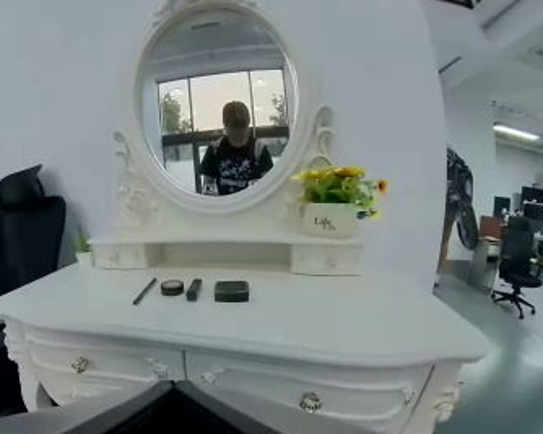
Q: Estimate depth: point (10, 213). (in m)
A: It's about 0.613 m away.
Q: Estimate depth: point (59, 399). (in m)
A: It's about 0.283 m away.
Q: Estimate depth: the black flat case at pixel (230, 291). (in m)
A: It's about 0.389 m away.
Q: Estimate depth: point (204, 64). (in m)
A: It's about 0.645 m away.
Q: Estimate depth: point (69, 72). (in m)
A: It's about 0.651 m away.
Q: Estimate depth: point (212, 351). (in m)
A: It's about 0.280 m away.
